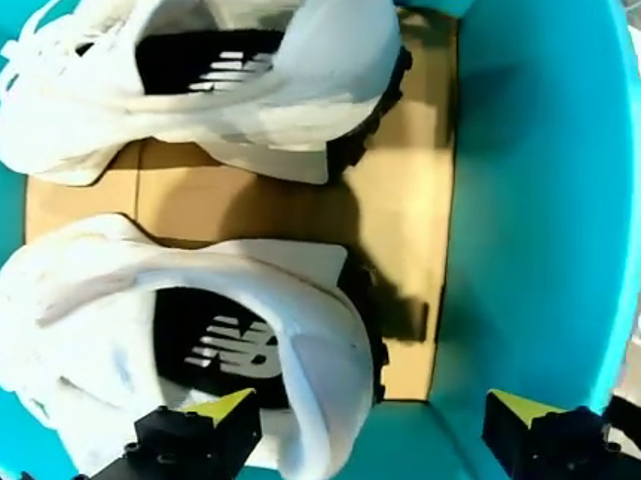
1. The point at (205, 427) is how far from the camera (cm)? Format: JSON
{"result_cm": 7.1}
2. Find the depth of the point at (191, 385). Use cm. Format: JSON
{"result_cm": 13.7}
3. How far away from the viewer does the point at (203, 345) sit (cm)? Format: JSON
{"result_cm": 14.6}
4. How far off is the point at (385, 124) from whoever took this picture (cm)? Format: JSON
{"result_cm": 18.1}
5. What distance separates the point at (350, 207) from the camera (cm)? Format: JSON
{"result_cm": 18.5}
